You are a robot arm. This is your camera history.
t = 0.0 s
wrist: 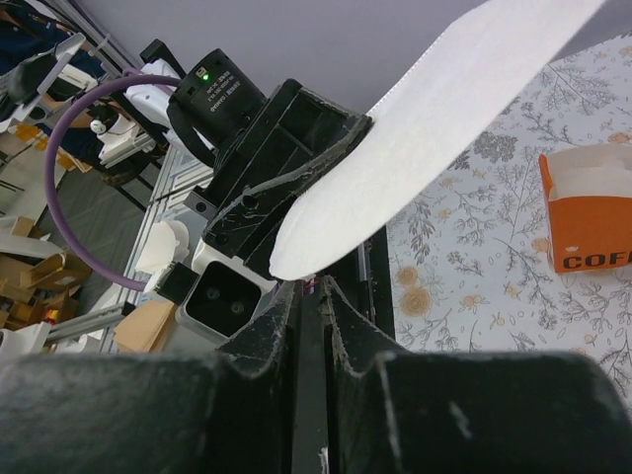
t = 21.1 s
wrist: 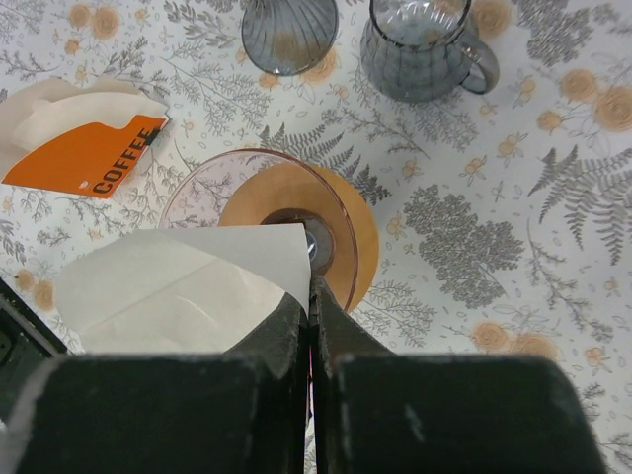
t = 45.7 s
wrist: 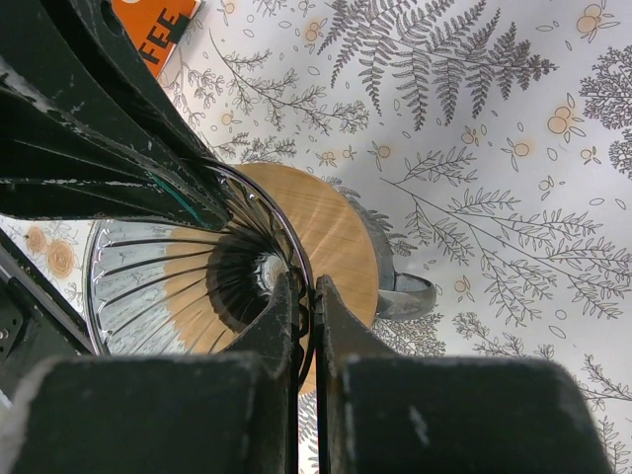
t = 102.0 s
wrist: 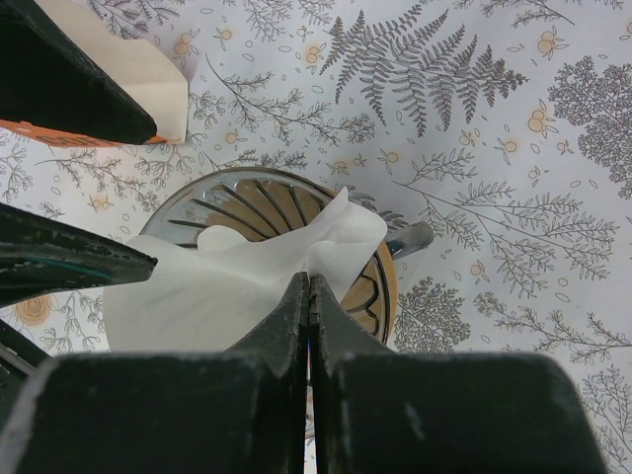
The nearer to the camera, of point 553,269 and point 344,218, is point 344,218.
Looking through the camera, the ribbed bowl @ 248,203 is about 16.0cm away.
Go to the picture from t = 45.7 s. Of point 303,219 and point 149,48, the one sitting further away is point 149,48.
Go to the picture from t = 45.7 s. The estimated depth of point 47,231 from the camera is 40.1cm.
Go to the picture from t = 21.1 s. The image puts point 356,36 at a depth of 40.2cm.
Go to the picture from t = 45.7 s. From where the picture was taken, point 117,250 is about 17.2cm away.
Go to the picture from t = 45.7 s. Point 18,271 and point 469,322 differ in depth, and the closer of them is point 469,322.
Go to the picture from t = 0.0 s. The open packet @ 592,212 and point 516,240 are 13.5cm apart.
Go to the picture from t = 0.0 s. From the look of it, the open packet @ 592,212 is 33.6cm from the camera.
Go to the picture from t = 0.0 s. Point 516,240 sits 46.9cm from the camera.
